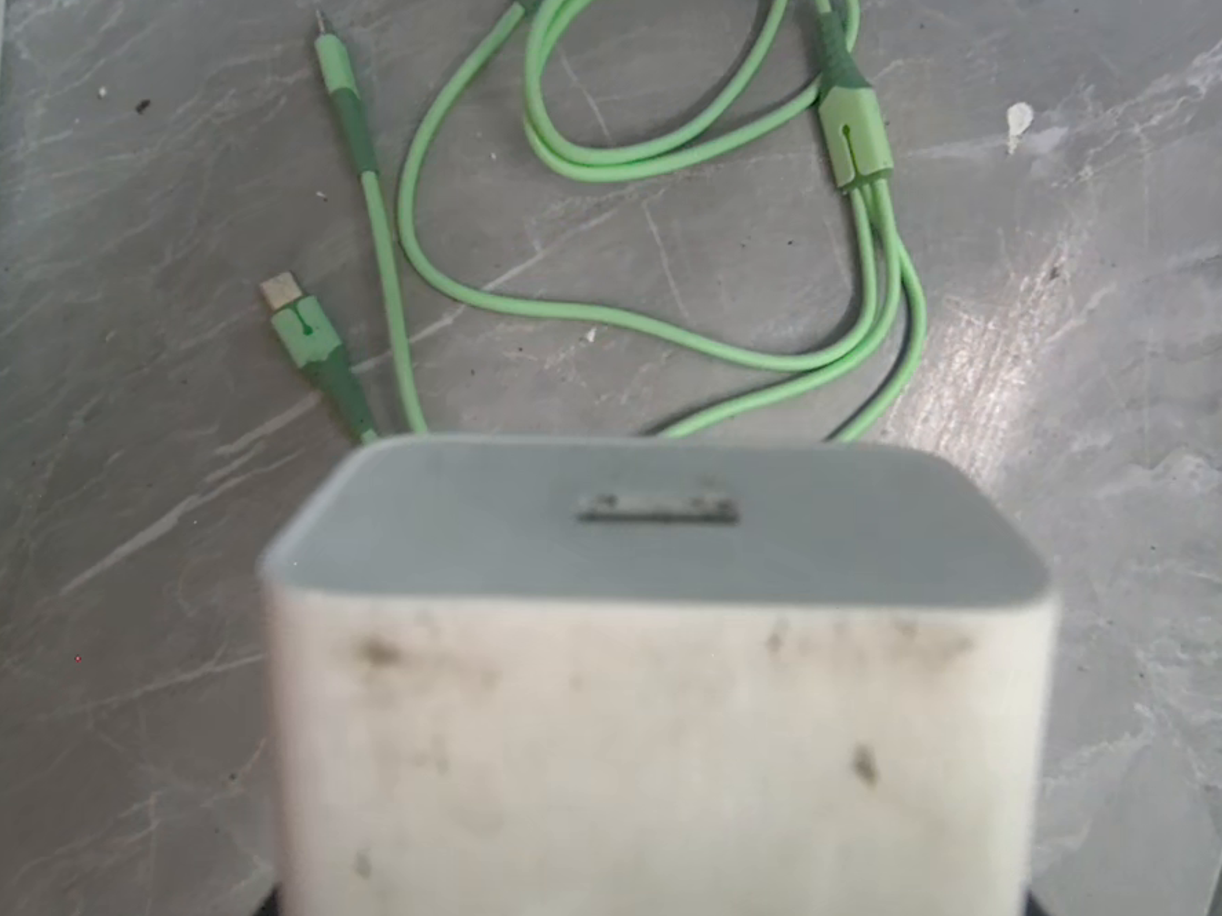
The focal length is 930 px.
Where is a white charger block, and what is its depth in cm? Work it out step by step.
Location: (666, 681)
Edges: (281, 807), (1032, 807)
Apparent size = 1032 − 281 = 751 px
Actual size ≈ 4.9 cm
Depth = focal length × actual size ÷ apparent size = 930 × 4.9 ÷ 751 = 6.1 cm
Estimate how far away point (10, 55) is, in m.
0.208
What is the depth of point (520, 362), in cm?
21.9
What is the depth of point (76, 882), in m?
0.193
